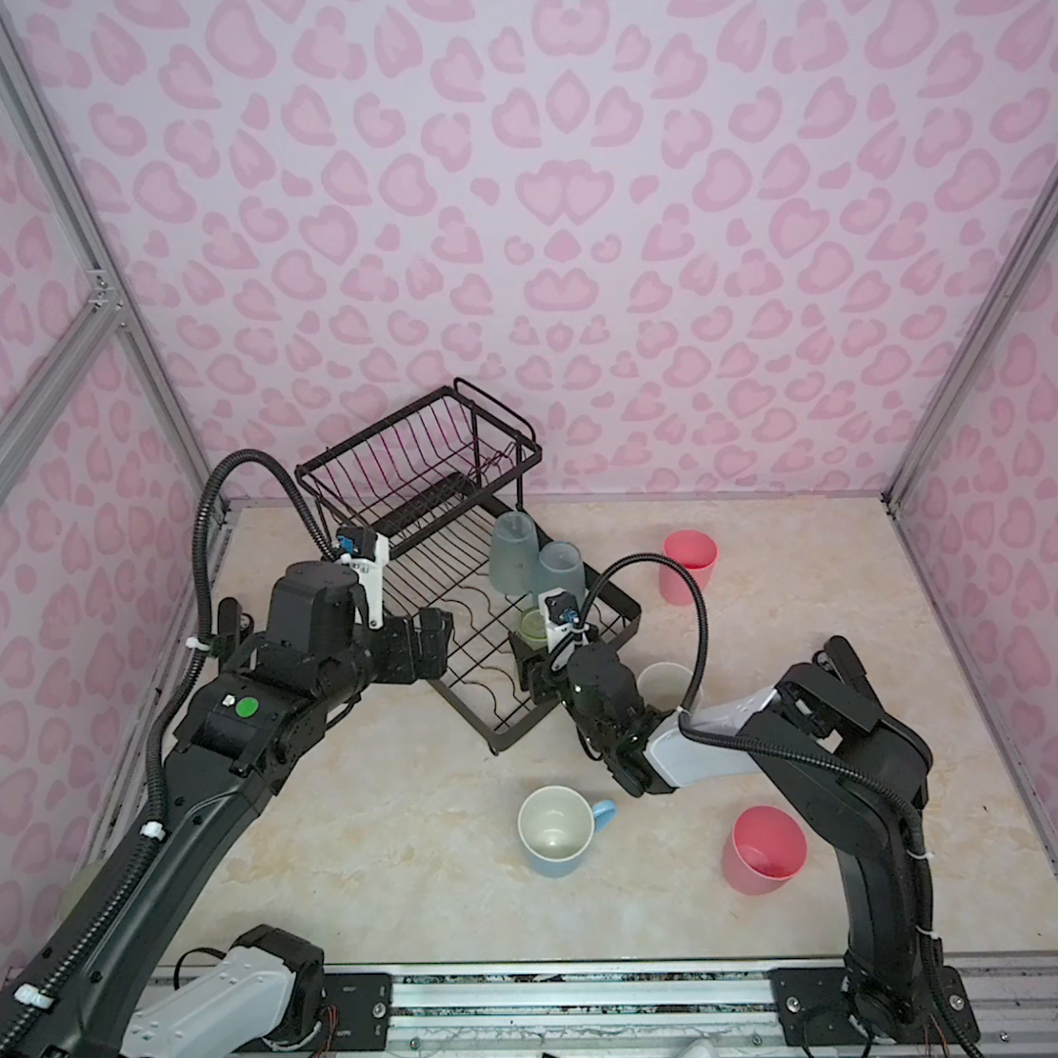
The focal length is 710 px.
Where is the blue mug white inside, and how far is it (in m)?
(557, 824), 0.876 m
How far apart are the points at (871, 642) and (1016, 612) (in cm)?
19.1
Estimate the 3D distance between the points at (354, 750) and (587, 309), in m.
0.683
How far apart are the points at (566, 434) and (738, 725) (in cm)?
67.8
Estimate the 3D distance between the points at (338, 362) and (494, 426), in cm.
26.1
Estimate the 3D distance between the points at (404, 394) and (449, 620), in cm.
49.2
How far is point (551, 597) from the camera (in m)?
0.826
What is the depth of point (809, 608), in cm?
108.7
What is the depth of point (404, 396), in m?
1.099
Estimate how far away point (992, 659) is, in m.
1.040
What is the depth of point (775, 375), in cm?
108.2
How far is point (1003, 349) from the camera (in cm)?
100.1
